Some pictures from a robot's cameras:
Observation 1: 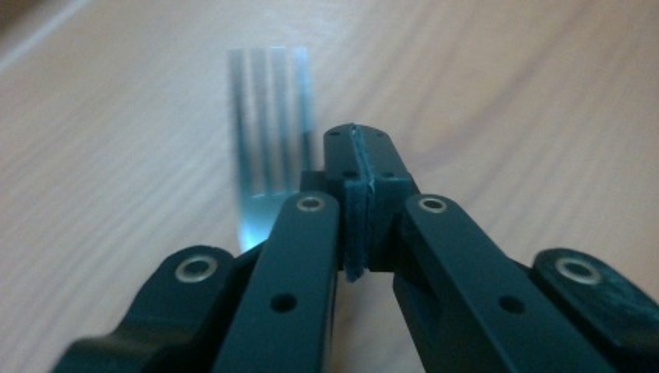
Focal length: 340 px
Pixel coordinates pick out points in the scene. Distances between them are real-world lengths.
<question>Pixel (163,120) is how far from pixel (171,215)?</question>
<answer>Straight line: 2.9 centimeters.</answer>
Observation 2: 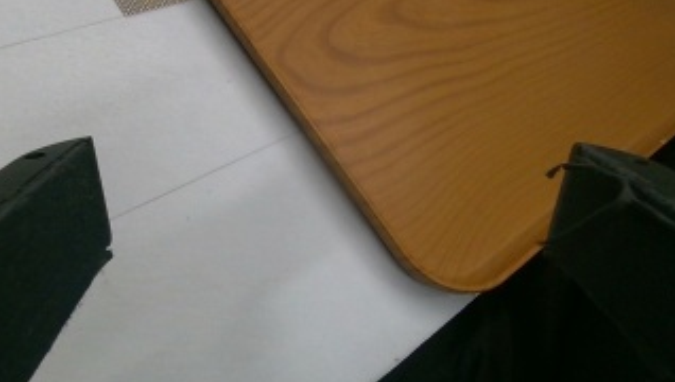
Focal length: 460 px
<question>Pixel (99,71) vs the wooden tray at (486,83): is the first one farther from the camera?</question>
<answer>no</answer>
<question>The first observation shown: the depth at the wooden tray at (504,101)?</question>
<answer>Maybe 12.5 centimeters.</answer>
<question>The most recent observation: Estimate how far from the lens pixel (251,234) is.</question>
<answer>I'd say 18.6 centimeters.</answer>
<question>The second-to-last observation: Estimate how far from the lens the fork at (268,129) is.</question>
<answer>Roughly 10.7 centimeters.</answer>
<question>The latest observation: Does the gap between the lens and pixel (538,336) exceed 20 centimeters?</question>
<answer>yes</answer>
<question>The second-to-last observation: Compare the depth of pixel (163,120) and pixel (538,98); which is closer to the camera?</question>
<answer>It looks like pixel (163,120) is nearer.</answer>
